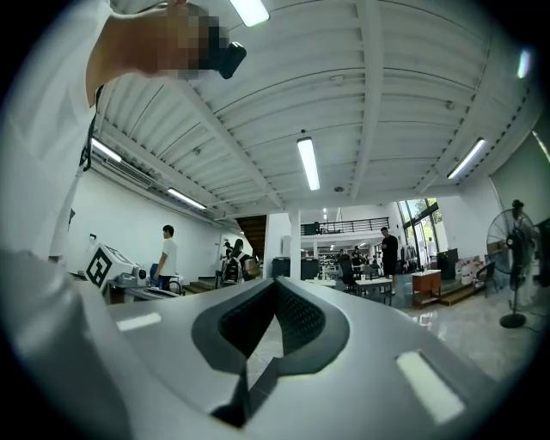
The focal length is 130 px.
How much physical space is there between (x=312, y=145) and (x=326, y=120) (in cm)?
43.5

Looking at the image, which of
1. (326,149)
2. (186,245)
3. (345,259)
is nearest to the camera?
(326,149)

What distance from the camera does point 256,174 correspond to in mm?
2475

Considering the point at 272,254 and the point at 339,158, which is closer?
the point at 339,158

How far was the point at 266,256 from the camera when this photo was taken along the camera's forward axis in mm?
3758

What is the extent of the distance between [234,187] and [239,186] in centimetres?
14.9

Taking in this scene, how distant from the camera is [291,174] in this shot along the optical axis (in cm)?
258.7

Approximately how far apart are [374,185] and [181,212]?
5.892 metres

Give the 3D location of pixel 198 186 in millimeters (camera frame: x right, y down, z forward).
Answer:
(-1995, -814, 3076)

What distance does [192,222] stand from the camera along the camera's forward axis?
14.670 feet

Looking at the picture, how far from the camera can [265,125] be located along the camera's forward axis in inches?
61.62

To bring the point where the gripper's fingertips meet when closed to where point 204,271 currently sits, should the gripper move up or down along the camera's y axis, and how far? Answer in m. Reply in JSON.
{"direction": "down", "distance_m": 2.196}

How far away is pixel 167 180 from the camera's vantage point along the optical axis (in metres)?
2.770

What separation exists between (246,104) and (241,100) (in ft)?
0.248

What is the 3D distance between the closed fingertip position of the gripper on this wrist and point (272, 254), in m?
4.113

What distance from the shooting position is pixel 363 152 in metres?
1.674

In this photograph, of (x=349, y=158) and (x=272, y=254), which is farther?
(x=272, y=254)

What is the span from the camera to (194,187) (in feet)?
9.771

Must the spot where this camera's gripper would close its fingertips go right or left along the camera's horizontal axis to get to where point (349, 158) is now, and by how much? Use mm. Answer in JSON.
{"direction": "right", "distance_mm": 1327}

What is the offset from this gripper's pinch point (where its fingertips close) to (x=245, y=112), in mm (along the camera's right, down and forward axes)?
(-373, -1394, 1266)

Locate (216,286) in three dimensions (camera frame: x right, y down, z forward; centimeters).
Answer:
(-193.5, 232.0, 381.8)

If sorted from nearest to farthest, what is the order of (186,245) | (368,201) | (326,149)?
(326,149), (368,201), (186,245)

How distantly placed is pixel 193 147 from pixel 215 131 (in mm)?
719

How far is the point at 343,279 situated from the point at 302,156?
3.458 meters

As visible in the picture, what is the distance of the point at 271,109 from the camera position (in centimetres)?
134.4

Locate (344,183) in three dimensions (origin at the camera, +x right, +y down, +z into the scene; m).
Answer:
(1.602, -0.781, 2.760)

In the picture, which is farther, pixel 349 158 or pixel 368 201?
pixel 368 201
